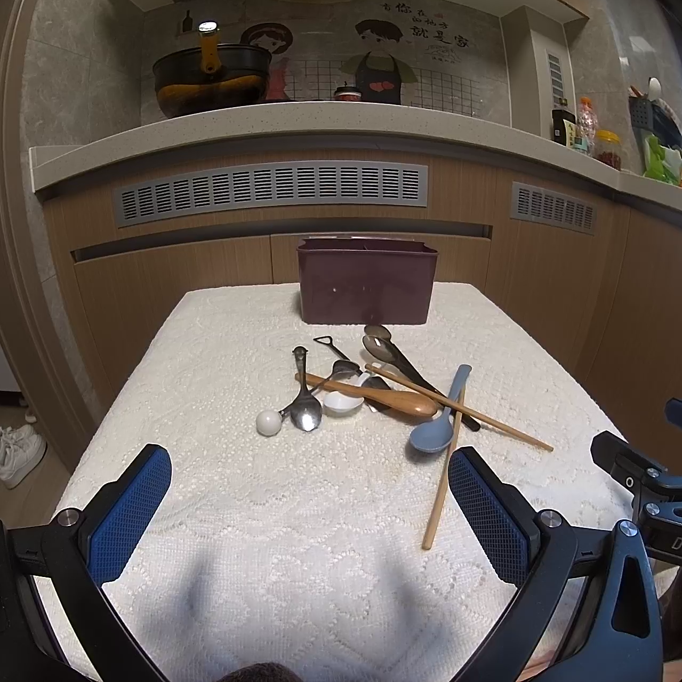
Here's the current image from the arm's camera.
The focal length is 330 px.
Do you think the dark red bin @ (353, 278) is narrow enough for the gripper fingers if they open to 90 millimeters?
No
left or right: which way does the small white ball go to reach the wooden spoon @ (406, 401)?
right
Direction check: does moving the blue spoon @ (430, 437) to the small white ball mean going left or right in the image?
left
